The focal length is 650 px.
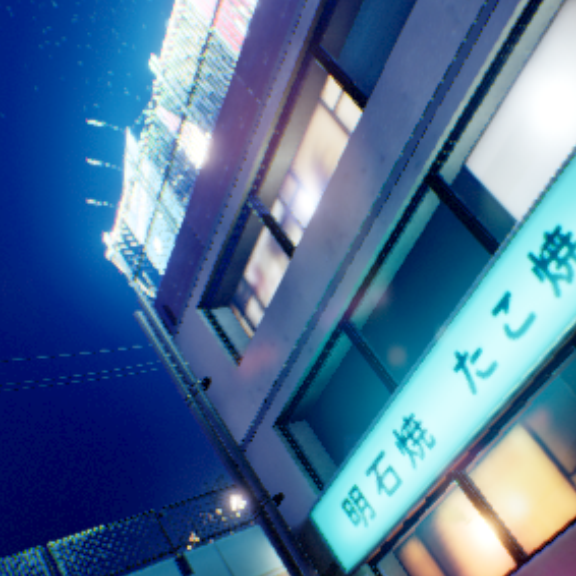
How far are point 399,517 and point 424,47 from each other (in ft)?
21.1

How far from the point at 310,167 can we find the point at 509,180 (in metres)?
3.98

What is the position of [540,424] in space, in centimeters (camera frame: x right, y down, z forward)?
(334, 180, 808)

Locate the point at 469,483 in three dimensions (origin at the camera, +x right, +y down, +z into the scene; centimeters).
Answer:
(250, 272, 850)

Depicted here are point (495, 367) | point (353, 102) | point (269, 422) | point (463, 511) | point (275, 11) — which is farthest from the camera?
point (269, 422)

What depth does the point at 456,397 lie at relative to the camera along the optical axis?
27.2 feet

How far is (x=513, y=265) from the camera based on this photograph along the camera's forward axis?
7.53m

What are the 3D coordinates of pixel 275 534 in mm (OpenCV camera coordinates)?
(-229, 4503, 11568)

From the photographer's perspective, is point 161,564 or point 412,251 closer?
point 412,251

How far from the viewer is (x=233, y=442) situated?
12365 millimetres

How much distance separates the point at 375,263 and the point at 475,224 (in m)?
1.87

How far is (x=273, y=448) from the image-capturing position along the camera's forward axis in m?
11.9

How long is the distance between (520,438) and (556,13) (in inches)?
207

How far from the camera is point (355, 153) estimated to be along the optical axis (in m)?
9.70

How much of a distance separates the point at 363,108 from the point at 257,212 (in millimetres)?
2964

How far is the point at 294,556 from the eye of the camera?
36.1ft

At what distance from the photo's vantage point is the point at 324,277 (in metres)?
10.4

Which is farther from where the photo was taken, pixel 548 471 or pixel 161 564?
pixel 161 564

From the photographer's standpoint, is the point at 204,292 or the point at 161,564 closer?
the point at 204,292

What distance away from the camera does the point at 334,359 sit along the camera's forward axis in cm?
1120

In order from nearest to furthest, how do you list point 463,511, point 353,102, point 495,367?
point 495,367, point 463,511, point 353,102

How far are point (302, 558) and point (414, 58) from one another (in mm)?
8025

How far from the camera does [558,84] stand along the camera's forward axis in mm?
7759
